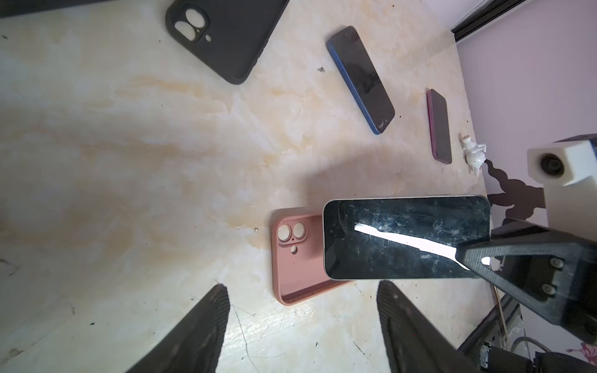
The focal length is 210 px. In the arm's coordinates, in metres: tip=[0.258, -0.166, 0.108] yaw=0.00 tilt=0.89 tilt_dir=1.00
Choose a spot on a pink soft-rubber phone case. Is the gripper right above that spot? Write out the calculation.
Pink soft-rubber phone case: at (301, 280)
Where the gripper would land: (234, 270)
Offset right in the picture ≈ 0.067 m
Offset up in the picture ≈ -0.015 m
Picture right, in the arm's axes = (cos(yaw), sin(yaw)) = (cos(0.00), sin(0.00)) = (1.000, 0.000)
Picture up, in the arm's axes = (-sin(yaw), cos(yaw)) = (0.000, 1.000)
Move = offset right × picture right + offset up × picture up = 0.067 × (1.000, 0.000) + (-0.015) × (0.000, 1.000) = (0.067, -0.015) m
Goal = tip + move = (0.258, -0.166) + (0.067, -0.015) = (0.325, -0.181) m
Distance to move = √(0.067² + (-0.015)²) = 0.069 m
Lined up (within 0.02 m)? 0.069 ≥ 0.02, so no
